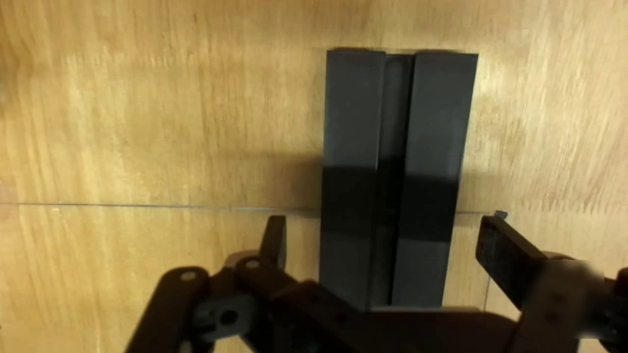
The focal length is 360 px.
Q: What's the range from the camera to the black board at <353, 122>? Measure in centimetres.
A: 15.8 centimetres
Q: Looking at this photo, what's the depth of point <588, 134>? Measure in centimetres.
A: 16.8 centimetres
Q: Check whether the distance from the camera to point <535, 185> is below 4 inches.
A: no
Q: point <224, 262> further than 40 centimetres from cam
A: no
